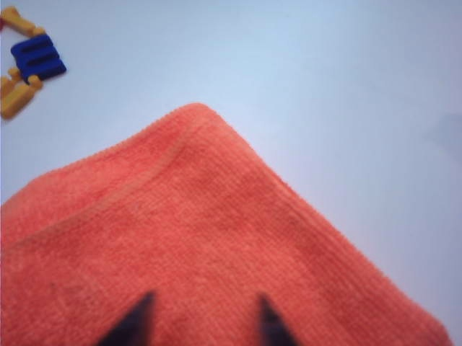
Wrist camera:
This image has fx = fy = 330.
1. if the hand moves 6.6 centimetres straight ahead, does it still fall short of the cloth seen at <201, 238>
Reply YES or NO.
NO
